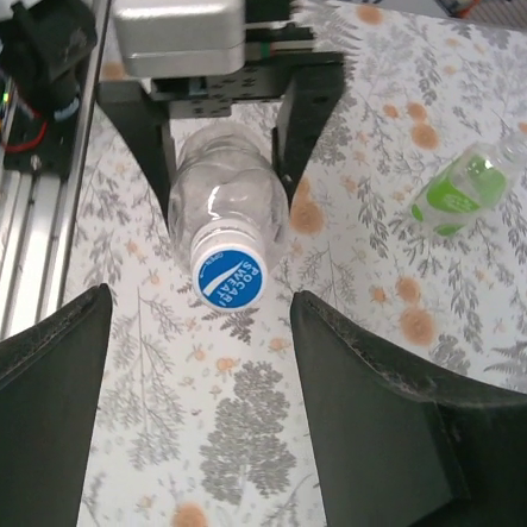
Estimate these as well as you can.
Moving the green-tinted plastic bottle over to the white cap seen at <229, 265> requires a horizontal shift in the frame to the left.
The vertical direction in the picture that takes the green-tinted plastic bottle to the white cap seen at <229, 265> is down.
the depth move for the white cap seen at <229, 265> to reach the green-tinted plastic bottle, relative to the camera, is farther
